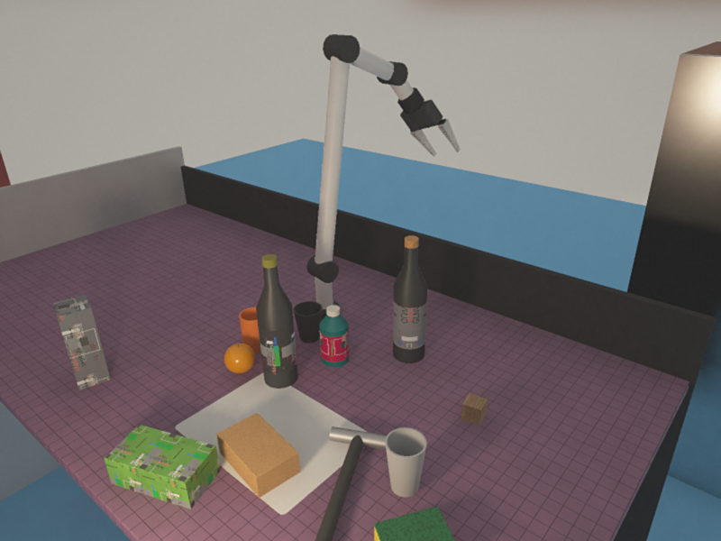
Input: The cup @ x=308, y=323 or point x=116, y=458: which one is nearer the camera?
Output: Point x=116, y=458.
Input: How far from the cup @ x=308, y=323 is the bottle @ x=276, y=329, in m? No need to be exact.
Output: 0.2 m.
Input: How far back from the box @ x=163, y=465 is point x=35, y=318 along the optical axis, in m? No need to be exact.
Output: 0.6 m.
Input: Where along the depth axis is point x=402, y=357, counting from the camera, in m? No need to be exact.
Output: 1.3 m.
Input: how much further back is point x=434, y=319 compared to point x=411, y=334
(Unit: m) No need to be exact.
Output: 0.2 m.
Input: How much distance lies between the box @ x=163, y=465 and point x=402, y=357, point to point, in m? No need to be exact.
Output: 0.6 m.
